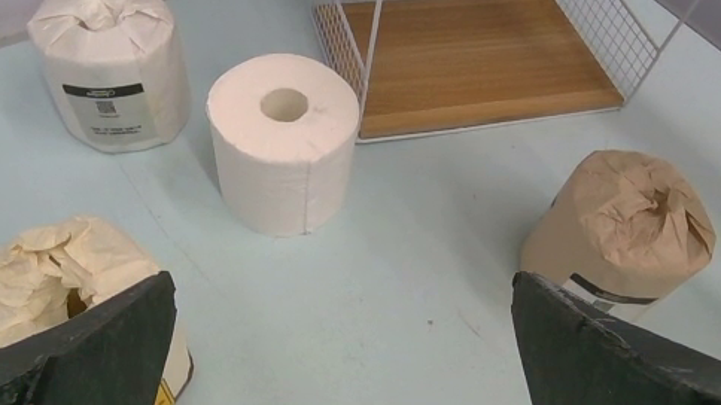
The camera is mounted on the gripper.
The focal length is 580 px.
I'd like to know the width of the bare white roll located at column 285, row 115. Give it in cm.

Something like 10.6 centimetres.

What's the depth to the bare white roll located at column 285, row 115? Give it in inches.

Maybe 18.0 inches.

